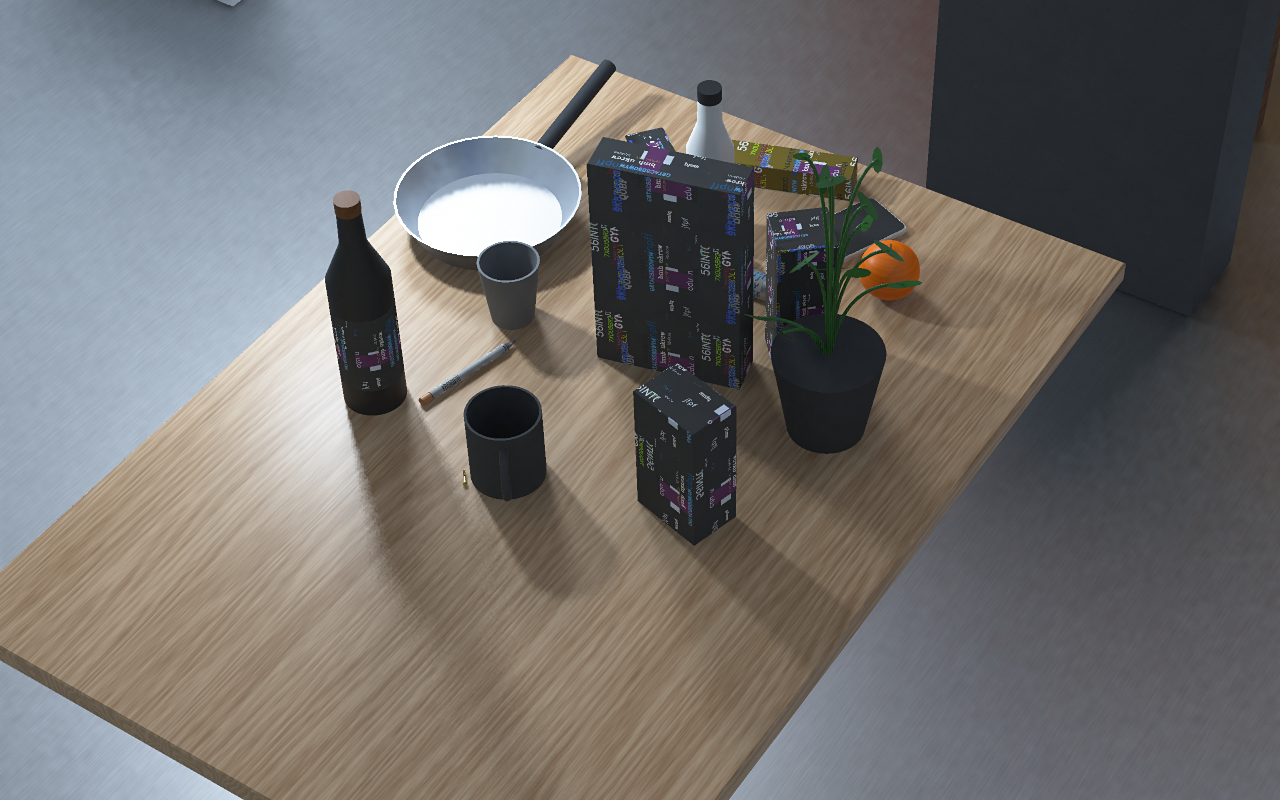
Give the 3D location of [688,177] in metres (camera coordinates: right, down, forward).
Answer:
(0.054, -0.247, 2.623)

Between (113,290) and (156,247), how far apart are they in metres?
0.132

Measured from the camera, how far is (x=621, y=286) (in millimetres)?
2758

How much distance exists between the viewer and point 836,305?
2.622 metres

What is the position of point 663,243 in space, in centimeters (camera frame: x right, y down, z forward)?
(2.7, -17.8, 268.8)

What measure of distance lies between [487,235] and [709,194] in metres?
0.488

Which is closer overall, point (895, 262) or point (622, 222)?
point (622, 222)

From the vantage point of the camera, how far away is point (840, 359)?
2.671 m

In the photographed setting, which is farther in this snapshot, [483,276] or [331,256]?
[331,256]

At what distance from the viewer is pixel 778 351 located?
2.683m

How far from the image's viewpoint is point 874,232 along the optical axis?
299.3 centimetres

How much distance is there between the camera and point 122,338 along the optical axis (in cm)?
420.1

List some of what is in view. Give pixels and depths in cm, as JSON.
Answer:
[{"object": "pen", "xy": [465, 373], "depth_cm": 282.9}, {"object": "mug", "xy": [505, 442], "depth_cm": 262.7}]

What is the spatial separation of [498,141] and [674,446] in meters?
0.704

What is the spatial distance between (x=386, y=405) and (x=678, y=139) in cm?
61.7

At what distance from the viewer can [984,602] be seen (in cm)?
370.9

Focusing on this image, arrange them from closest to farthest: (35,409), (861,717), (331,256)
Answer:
(861,717), (35,409), (331,256)

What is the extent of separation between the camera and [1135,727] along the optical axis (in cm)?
352.8
